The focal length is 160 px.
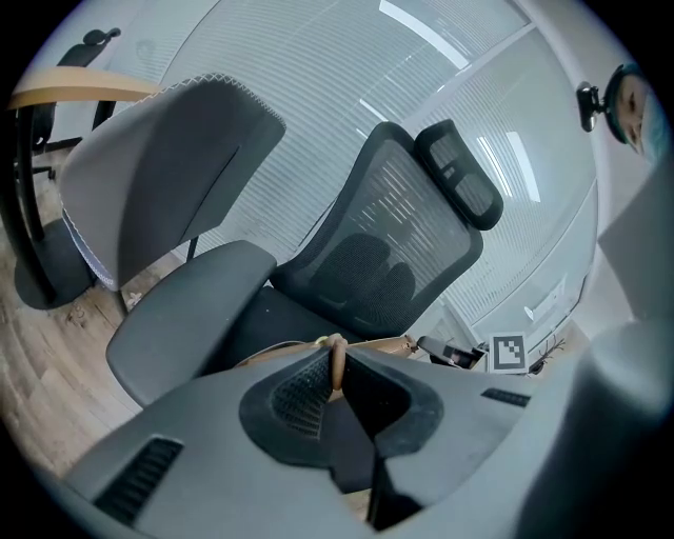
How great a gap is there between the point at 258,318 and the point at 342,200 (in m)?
0.34

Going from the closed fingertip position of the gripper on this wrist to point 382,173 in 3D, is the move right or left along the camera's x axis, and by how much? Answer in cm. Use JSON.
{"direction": "right", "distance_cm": 10.6}

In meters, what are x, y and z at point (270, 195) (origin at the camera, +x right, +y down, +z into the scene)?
(-0.247, -0.272, 0.529)

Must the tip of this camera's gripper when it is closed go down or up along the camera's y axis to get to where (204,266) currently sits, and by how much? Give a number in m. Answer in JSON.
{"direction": "up", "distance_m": 0.056}

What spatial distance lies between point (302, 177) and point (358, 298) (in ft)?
1.46

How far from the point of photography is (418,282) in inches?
18.25

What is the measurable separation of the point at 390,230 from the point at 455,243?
24.8 centimetres

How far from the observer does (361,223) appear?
385 mm

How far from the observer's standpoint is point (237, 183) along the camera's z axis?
1.100ft

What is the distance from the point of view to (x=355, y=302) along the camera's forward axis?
0.46m

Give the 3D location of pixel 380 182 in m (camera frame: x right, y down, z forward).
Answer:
(0.109, -0.217, 0.362)

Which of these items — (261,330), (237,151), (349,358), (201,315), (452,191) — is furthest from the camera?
(452,191)

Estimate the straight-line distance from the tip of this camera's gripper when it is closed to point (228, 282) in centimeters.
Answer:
14.7

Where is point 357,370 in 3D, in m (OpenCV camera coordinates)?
(0.012, 0.059, 0.084)

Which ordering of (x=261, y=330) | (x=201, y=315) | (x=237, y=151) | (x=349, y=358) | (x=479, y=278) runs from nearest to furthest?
(x=349, y=358), (x=201, y=315), (x=237, y=151), (x=261, y=330), (x=479, y=278)

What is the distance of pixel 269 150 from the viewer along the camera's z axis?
31.3 centimetres

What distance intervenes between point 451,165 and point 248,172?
55.7cm

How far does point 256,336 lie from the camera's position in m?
0.30

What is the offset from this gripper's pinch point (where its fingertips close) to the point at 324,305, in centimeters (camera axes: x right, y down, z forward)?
(-4.5, 5.6, 35.4)

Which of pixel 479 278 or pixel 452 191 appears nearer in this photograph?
pixel 452 191

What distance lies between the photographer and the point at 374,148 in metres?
0.33

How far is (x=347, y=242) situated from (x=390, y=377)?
34.9 cm

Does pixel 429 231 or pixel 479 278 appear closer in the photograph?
pixel 429 231

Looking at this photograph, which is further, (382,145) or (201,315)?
(382,145)

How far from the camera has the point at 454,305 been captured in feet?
2.08

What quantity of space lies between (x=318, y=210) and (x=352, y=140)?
0.26 m

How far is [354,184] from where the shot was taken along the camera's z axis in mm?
352
